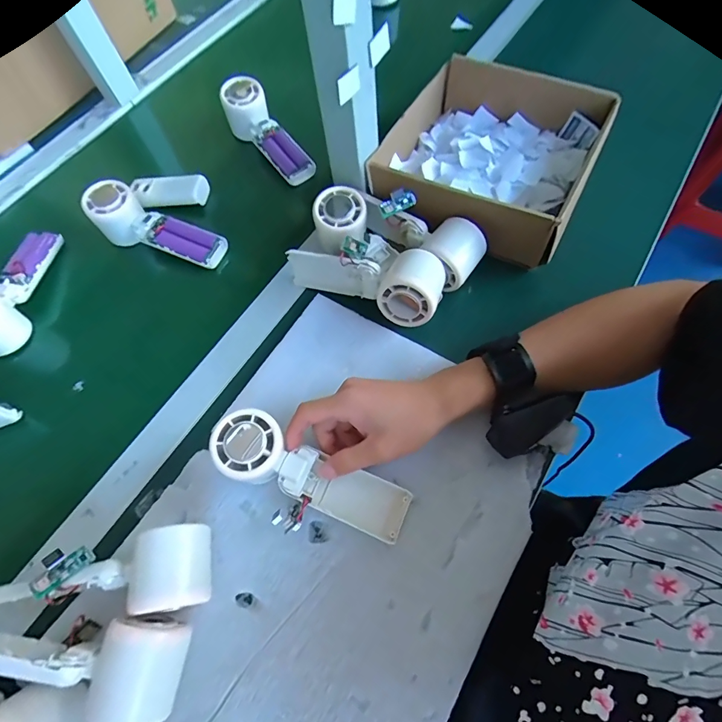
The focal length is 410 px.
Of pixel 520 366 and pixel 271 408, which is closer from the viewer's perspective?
pixel 520 366

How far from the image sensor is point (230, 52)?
764 mm

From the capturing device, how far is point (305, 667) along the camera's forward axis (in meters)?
0.302

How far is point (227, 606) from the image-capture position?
326mm

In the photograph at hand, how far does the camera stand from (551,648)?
28.0cm

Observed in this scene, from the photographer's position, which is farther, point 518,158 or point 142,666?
point 518,158

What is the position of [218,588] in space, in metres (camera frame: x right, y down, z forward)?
(-0.115, 0.184, 0.332)

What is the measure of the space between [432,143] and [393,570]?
18.91 inches

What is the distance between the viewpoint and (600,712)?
0.814 feet

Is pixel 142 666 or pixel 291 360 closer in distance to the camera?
pixel 142 666

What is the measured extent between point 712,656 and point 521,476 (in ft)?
0.512

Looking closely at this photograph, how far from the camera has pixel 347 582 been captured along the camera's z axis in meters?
0.322

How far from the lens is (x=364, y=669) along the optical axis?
0.977 ft

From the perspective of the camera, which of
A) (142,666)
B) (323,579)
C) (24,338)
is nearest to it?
(142,666)

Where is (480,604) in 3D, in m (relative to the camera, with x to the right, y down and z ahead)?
(0.090, 0.184, 0.308)

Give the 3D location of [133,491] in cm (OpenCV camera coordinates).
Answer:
(-20.9, 12.0, 37.6)

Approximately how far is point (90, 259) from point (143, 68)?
34.8 centimetres

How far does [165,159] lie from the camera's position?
2.319 ft

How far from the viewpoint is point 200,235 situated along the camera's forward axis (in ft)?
1.577

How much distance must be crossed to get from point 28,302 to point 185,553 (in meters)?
0.371

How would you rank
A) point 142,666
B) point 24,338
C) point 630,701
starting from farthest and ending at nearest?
1. point 24,338
2. point 142,666
3. point 630,701

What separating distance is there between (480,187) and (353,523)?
0.370m

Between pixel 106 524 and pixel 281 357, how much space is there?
0.698 ft
